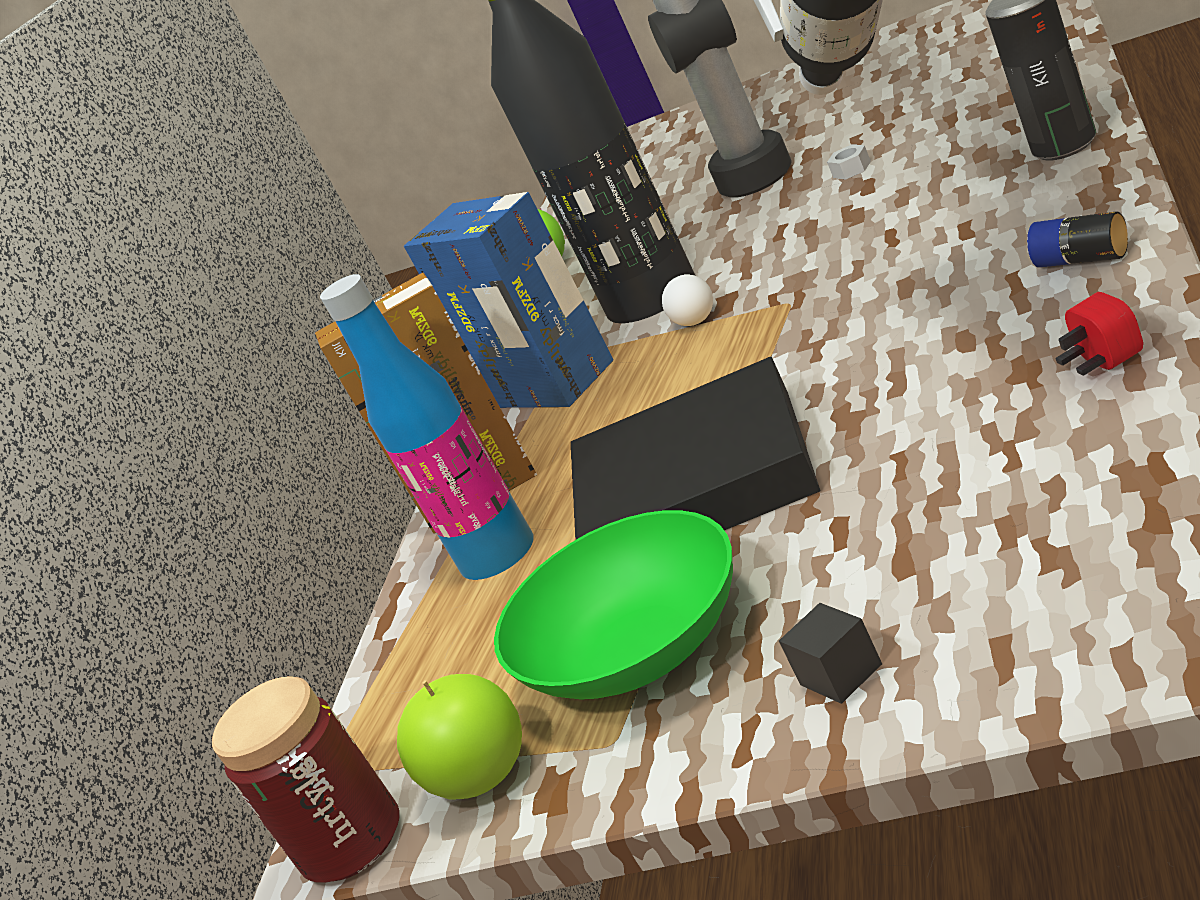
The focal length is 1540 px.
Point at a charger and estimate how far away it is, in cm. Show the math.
Pixel: (1100, 333)
Opposite edges: (1056, 360), (1132, 312)
Size in pixels = √((1132 − 1056)² + (360 − 312)²) = 90 px
Real size ≈ 5.6 cm
Depth = focal length × real size / size in pixels = 1540 × 5.6 / 90 = 95.8 cm
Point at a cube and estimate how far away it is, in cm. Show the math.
Pixel: (830, 652)
Opposite edges: (801, 620), (861, 683)
Size in pixels = √((861 − 801)² + (683 − 620)²) = 87 px
Real size ≈ 4.6 cm
Depth = focal length × real size / size in pixels = 1540 × 4.6 / 87 = 81.4 cm
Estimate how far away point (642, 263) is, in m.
1.32
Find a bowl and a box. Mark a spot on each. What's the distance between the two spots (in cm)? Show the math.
Bowl: pixel (617, 606), depth ≈ 98.3 cm
Box: pixel (697, 455), depth ≈ 103.8 cm
Offset across the image ≈ 11.1 cm
Depth offset = 103.8 − 98.3 = 5.5 cm
Total distance = √(offset across the image² + depth offset²) = √(11.1² + 5.5²) = 12.4 cm
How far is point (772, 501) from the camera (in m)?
1.00
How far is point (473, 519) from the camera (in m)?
1.07
